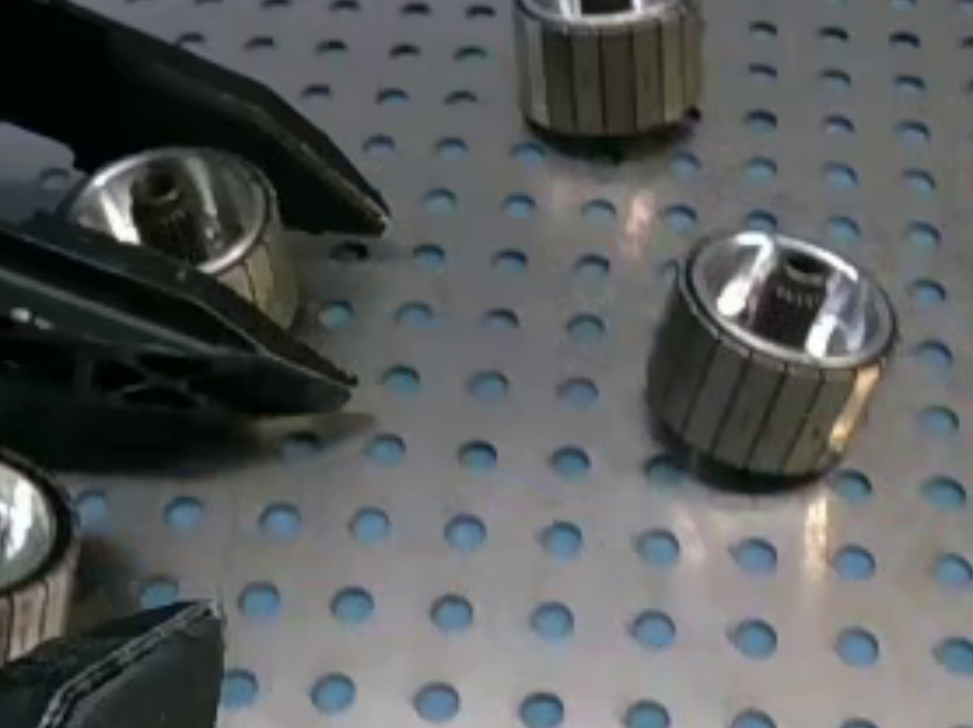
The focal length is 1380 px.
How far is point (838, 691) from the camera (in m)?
0.203
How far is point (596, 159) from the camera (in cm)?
27.0
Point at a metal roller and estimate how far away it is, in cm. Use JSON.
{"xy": [775, 341], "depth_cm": 21.5}
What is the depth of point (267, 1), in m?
0.299
